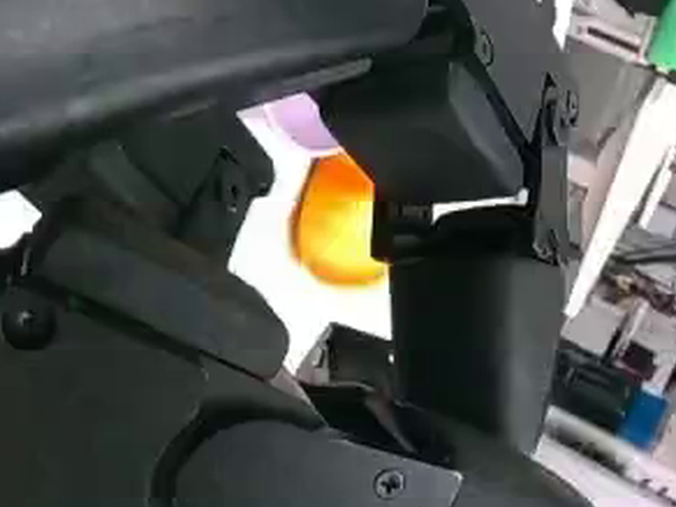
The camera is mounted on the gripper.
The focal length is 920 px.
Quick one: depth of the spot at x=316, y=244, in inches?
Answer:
approximately 16.9 in
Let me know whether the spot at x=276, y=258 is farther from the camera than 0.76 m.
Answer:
no
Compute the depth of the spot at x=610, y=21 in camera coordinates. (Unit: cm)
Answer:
approximately 105.9 cm
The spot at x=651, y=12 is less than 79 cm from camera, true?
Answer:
no
